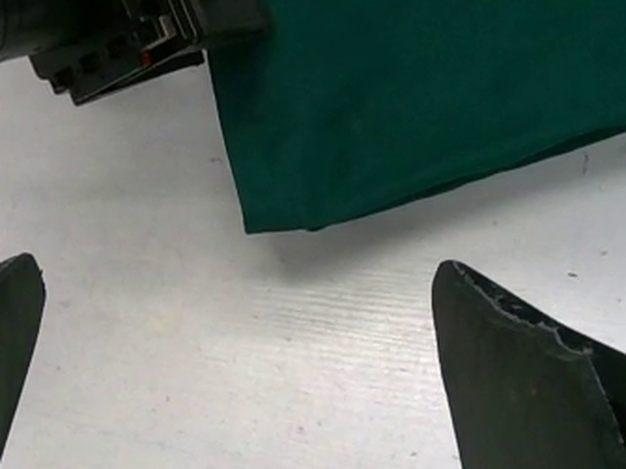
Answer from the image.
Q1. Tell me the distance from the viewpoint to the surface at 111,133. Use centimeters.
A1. 47.3 cm

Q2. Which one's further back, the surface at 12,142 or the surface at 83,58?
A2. the surface at 12,142

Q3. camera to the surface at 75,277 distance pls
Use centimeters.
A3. 45.0 cm

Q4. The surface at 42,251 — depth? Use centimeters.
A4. 45.6 cm

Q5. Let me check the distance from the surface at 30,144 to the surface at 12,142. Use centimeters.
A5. 1.4 cm

